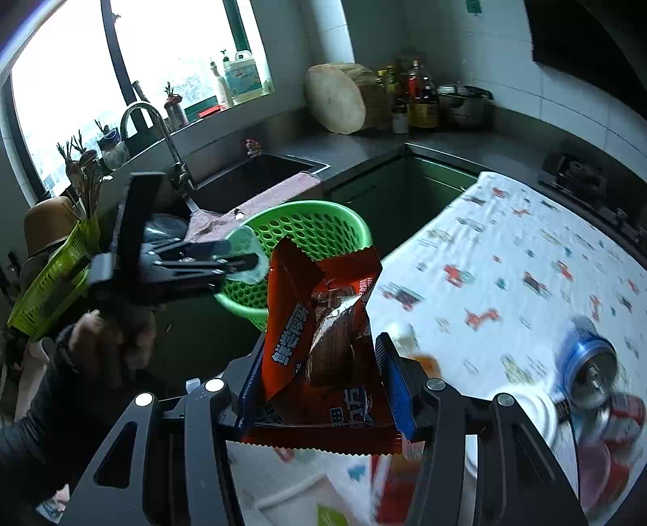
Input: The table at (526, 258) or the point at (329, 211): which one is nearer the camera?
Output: the table at (526, 258)
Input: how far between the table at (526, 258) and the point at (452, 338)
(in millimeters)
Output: 200mm
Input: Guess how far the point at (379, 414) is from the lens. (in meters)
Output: 0.090m
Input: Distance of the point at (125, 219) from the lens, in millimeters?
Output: 141mm
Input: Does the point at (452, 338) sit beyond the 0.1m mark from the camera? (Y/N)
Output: Y
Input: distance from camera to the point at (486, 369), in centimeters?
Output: 21.1cm
